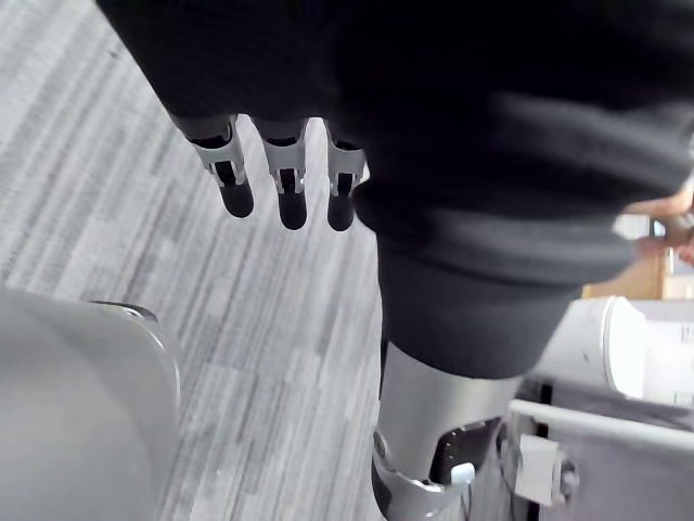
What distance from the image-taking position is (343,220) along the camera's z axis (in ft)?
0.610

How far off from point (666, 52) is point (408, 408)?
0.078 m

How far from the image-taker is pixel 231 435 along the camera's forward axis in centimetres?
64.5

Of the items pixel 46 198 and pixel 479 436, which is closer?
pixel 479 436

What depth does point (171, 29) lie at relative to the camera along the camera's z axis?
0.211 feet

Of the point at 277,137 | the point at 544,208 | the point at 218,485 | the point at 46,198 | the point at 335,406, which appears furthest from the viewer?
the point at 335,406

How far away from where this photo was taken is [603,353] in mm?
1216

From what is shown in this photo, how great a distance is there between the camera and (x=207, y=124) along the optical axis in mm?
106

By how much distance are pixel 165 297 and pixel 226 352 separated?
0.152m

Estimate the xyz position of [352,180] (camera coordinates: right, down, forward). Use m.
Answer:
(-0.001, -0.042, 0.153)

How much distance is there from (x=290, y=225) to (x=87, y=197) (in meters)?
0.485

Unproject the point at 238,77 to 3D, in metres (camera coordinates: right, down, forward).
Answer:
(-0.025, -0.041, 0.071)

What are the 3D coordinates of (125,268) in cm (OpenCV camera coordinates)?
(-37.3, -0.2, 53.4)

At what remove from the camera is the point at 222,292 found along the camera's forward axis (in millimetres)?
637

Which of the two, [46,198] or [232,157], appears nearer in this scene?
[232,157]

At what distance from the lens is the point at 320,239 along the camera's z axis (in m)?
0.801

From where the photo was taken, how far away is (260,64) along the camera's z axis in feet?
0.212

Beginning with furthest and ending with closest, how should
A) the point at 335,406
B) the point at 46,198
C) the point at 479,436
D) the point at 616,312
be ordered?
the point at 616,312 → the point at 335,406 → the point at 46,198 → the point at 479,436

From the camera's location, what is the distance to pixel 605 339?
1.214m

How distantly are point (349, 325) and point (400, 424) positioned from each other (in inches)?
30.70

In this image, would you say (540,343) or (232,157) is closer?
(540,343)

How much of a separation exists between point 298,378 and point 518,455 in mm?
1270

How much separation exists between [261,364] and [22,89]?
22.71 inches
